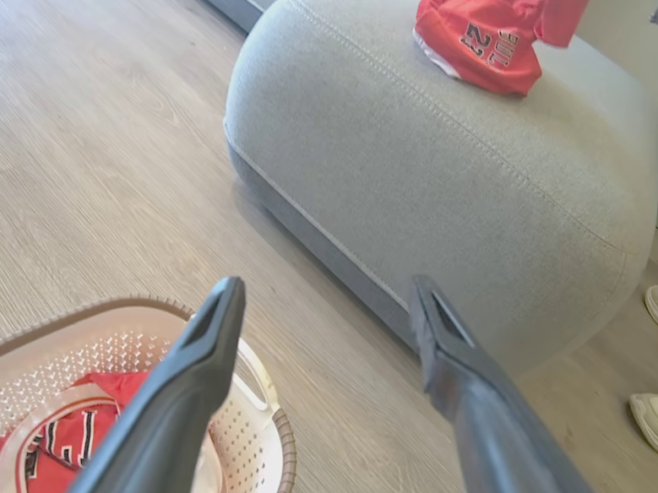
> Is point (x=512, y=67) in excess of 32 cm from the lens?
yes
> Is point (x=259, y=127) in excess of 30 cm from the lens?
yes
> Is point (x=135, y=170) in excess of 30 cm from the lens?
yes
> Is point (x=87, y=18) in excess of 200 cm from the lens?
no
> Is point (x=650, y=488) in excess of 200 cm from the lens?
no
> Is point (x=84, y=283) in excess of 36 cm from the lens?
yes
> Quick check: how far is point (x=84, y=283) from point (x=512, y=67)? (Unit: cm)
56.4
